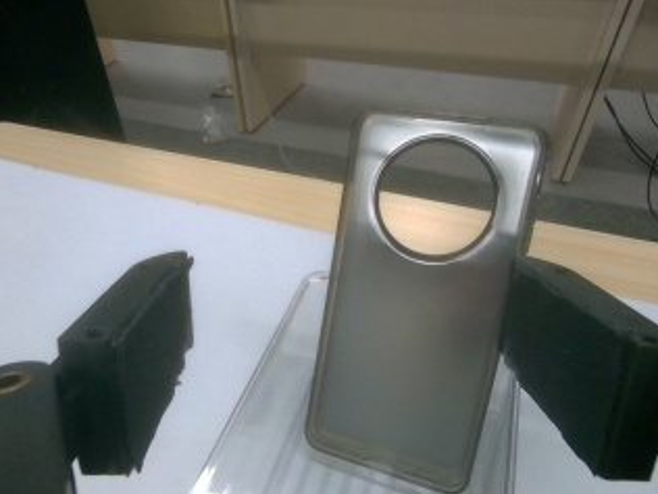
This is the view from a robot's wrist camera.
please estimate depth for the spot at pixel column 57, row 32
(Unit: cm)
Approximately 123.4 cm.
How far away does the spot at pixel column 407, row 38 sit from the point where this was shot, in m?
Approximately 1.460 m.
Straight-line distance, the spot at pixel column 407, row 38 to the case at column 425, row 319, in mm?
Approximately 1451 mm.
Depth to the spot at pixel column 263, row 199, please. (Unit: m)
Approximately 0.429 m.
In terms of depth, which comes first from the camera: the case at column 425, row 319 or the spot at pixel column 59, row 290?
The case at column 425, row 319.
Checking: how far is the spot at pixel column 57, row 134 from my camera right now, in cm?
Approximately 54.2 cm.
